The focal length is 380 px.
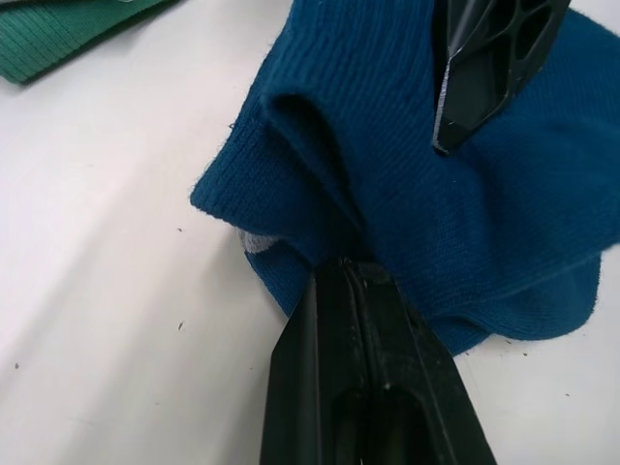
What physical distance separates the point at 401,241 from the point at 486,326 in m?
0.030

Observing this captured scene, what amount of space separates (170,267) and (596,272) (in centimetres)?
11.1

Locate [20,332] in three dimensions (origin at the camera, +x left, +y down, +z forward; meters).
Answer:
(0.079, 0.028, 0.104)

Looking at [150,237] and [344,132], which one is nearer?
[344,132]

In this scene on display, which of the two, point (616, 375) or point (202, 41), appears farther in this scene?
point (202, 41)

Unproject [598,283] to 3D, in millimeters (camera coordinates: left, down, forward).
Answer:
(-73, 13, 95)

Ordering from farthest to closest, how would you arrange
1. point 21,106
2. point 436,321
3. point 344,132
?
point 21,106 > point 436,321 > point 344,132

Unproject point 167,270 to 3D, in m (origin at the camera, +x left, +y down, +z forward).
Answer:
(0.041, 0.011, 0.109)

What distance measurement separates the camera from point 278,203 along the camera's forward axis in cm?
7.5

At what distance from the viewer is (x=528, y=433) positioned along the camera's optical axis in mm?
89

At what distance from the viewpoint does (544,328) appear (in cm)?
8.9

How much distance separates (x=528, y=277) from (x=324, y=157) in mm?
48

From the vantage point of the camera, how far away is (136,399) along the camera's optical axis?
0.096 metres

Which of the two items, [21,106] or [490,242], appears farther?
[21,106]

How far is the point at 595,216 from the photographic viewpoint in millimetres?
72

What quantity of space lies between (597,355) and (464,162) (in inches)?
2.35

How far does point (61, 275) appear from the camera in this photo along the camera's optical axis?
0.111 metres

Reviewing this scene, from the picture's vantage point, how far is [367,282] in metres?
0.074

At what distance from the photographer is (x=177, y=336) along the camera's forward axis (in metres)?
0.102

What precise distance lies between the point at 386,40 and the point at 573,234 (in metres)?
0.050

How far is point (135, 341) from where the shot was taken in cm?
10.2

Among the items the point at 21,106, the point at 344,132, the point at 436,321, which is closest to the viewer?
the point at 344,132

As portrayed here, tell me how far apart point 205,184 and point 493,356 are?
0.264ft
